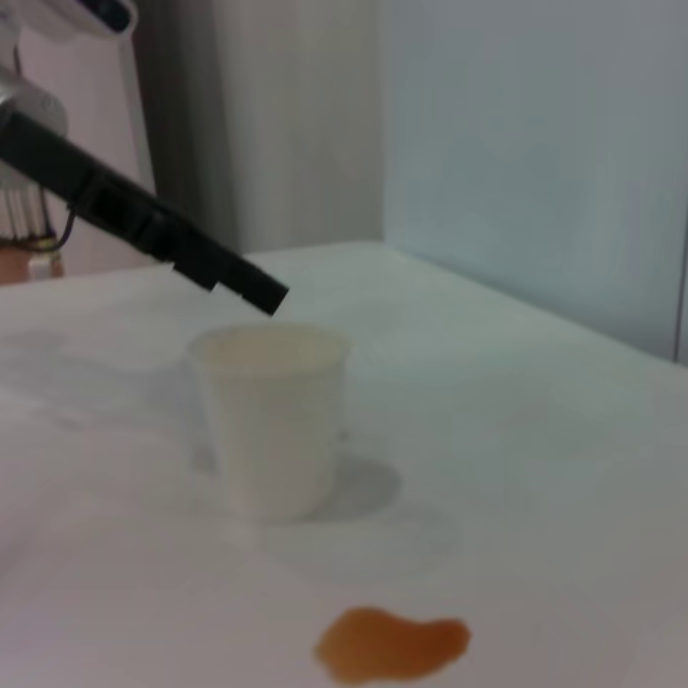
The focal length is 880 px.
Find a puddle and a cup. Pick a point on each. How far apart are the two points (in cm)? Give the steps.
Puddle: at (390, 645), depth ~ 34.2 cm
Cup: at (269, 421), depth ~ 39.6 cm
Gap across the image ~ 10.1 cm
Depth gap = 39.6 - 34.2 = 5.4 cm
Distance = sqrt(gap across the image**2 + depth gap**2) = sqrt(10.1**2 + 5.4**2) = 11.5 cm
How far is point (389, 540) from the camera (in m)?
0.41
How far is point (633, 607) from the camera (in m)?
0.37
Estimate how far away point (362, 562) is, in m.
0.39
